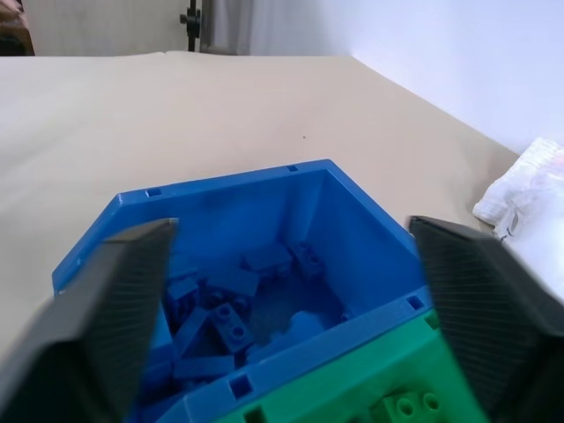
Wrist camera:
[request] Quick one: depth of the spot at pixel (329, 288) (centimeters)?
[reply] I'd say 25.6 centimeters.
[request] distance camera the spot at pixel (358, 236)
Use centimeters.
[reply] Close to 22.4 centimeters.
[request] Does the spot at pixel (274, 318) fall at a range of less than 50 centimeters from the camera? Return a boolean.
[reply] true
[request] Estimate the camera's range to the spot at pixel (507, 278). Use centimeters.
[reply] Depth: 6.5 centimeters.
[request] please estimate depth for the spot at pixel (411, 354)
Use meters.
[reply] Approximately 0.142 meters.
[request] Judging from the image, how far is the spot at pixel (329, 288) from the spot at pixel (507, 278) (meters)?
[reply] The distance is about 0.196 meters.
